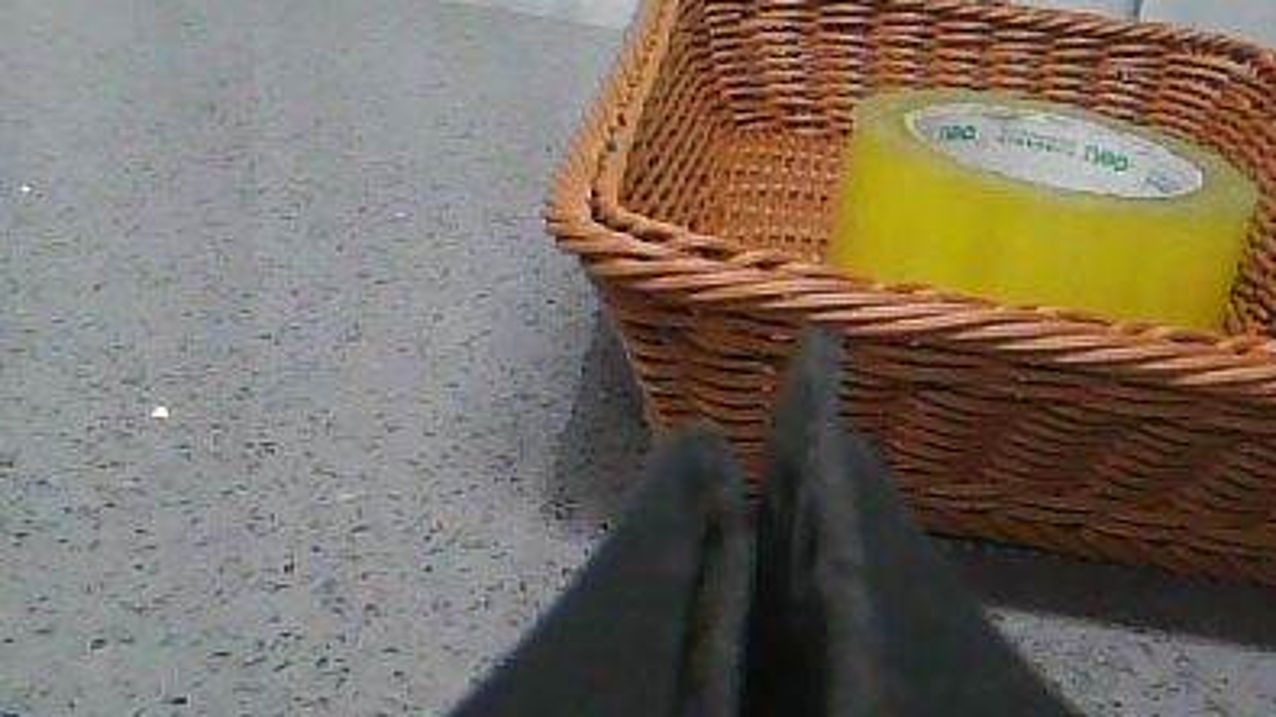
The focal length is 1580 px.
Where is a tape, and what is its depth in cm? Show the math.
Location: (1003, 198)
Endpoints: (843, 170), (1244, 238)
Size in pixels = √((1244 − 843)² + (238 − 170)²) = 407 px
True size ≈ 10.4 cm
Depth = focal length × true size ÷ size in pixels = 1580 × 10.4 ÷ 407 = 40.4 cm
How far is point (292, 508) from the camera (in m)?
0.318
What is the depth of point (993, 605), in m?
0.322
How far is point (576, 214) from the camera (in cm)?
31.0
